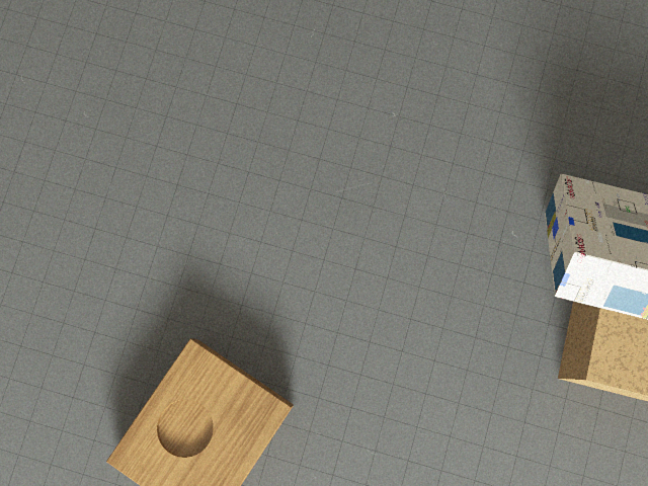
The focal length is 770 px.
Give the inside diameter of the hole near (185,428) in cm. 3.2
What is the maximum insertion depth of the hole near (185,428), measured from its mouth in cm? 0.5
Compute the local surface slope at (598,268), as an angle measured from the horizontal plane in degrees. 43
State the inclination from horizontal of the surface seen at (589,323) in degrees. 90
